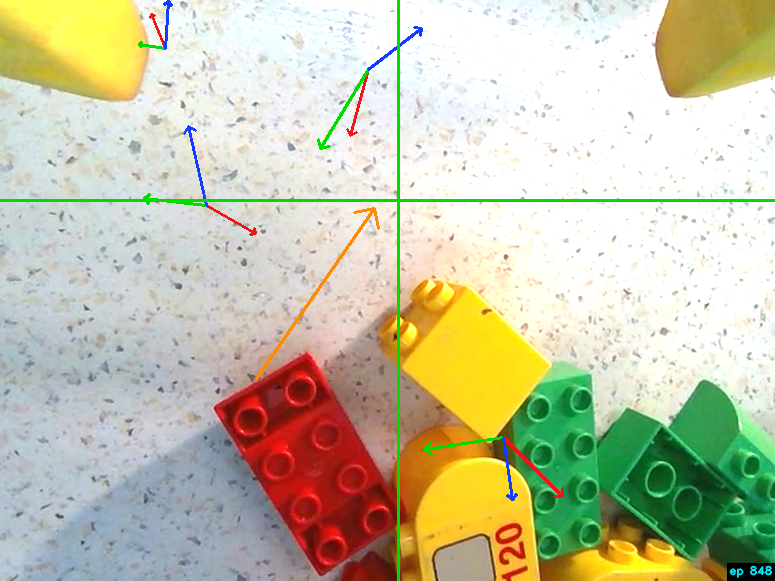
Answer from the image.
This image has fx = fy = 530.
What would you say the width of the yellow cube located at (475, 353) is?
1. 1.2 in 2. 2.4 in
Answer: 1.
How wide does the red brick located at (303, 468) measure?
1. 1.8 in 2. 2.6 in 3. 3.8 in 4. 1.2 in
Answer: 4.
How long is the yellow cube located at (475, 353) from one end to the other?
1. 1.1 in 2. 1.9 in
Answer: 2.
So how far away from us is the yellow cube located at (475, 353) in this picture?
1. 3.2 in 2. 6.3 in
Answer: 2.
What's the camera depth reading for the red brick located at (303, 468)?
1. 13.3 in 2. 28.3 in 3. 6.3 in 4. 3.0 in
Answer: 3.
